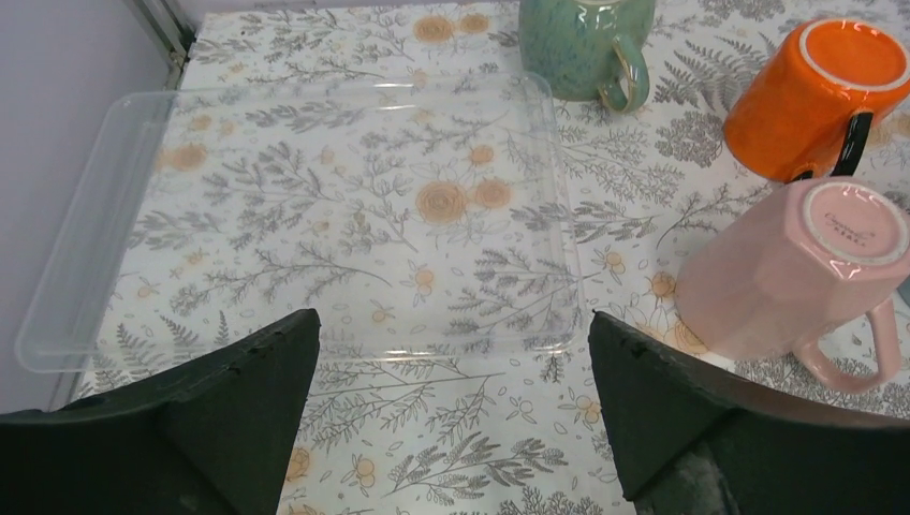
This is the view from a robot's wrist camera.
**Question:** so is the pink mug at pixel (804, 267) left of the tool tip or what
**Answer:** Nope.

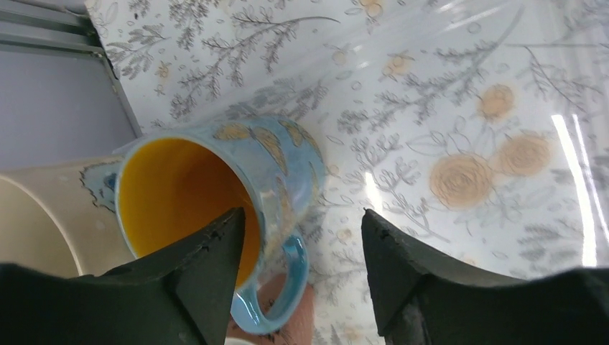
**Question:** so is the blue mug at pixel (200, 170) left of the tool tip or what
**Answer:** Yep.

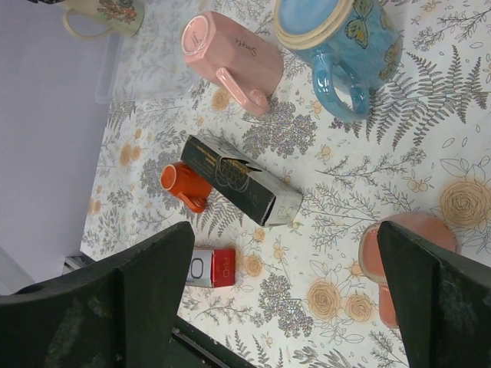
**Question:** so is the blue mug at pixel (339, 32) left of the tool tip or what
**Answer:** Nope.

